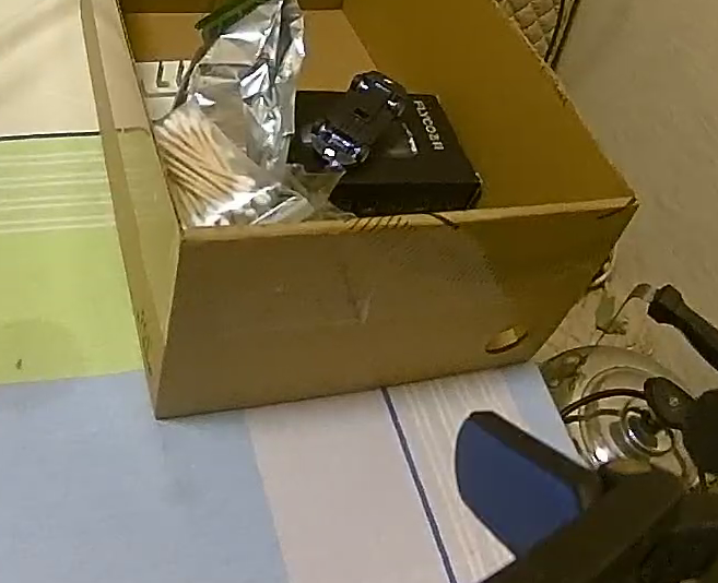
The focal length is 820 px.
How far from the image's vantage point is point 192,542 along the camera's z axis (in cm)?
34.6

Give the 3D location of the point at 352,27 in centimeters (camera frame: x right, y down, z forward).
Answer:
(-0.1, -20.5, 61.7)

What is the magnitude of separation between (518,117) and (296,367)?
18.8 centimetres

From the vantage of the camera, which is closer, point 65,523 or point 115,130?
point 65,523

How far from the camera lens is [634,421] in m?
0.644

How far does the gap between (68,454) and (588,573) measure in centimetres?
32.0

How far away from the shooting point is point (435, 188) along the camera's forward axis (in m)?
0.463

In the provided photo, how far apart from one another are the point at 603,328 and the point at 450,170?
0.551 meters

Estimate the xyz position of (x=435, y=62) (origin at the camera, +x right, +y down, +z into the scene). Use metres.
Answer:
(0.053, -0.147, 0.516)

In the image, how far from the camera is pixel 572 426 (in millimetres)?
642

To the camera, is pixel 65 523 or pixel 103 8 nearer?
pixel 65 523

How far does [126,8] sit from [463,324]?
352 millimetres

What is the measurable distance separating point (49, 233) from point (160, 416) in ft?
0.428

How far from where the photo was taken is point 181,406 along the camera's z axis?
0.373 metres

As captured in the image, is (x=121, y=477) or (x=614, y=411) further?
(x=614, y=411)

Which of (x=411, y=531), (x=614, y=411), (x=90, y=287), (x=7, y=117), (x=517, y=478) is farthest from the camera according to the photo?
(x=614, y=411)

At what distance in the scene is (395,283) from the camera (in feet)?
1.126

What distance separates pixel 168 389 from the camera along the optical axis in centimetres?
35.5

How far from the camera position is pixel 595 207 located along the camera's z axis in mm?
352

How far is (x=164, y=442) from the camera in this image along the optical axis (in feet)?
1.218

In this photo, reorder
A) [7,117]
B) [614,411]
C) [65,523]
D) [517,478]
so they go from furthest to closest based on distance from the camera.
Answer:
[614,411], [7,117], [65,523], [517,478]

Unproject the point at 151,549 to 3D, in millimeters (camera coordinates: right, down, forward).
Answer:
(-87, 115, 339)
